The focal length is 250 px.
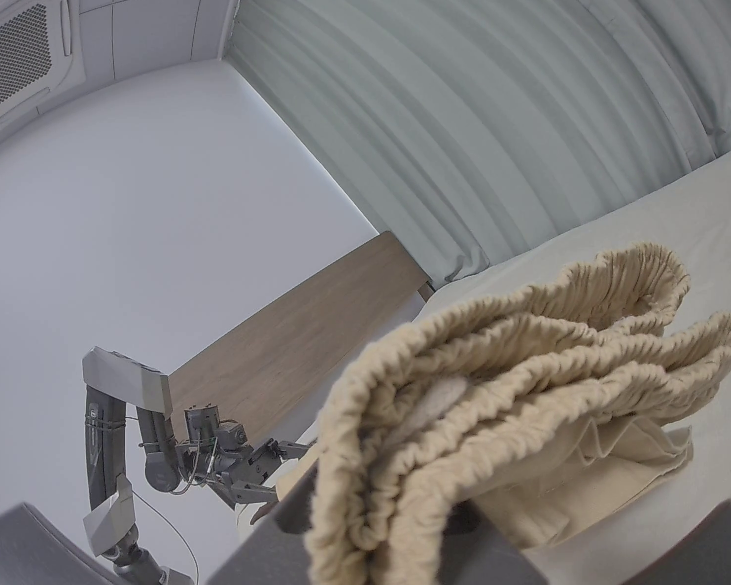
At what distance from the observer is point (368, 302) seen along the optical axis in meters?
1.282

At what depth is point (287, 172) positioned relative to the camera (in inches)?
56.15

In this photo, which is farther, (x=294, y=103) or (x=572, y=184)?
(x=294, y=103)

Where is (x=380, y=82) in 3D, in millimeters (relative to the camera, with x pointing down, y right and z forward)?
(-1031, 66, 1049)

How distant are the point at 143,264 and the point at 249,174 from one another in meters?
0.737

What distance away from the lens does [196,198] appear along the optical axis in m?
1.130

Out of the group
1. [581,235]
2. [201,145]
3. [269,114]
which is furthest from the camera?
[269,114]

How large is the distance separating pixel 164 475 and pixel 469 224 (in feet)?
4.489

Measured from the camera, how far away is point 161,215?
3.353 ft

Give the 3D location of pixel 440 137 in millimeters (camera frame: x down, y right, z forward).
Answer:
(-712, 337, 1044)

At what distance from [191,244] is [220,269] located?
190 millimetres

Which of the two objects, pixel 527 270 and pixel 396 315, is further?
pixel 396 315

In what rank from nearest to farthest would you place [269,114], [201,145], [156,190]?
[156,190] → [201,145] → [269,114]

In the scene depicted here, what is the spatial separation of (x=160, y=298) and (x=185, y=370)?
0.345 metres

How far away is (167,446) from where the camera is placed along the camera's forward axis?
29.0cm

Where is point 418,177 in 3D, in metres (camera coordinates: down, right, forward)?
(-0.588, 0.265, 1.231)

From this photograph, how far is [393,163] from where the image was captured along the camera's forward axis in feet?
4.131

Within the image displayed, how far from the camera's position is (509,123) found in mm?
818

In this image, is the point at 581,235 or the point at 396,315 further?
the point at 396,315

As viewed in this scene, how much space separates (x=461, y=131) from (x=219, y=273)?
4.040ft

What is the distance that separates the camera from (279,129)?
151.0 cm

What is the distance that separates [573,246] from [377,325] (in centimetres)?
90.5

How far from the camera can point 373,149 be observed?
127.6 cm
